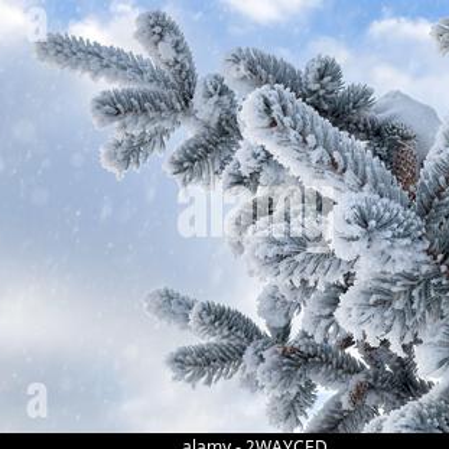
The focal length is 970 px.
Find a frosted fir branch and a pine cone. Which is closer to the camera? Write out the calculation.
Frosted fir branch: at (314, 146), depth ≈ 85.0 cm
Pine cone: at (406, 168), depth ≈ 122.2 cm
Comparison: 85.0 < 122.2
Closer: frosted fir branch
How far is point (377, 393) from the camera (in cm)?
136.5
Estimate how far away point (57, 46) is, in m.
1.348
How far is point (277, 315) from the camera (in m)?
1.412
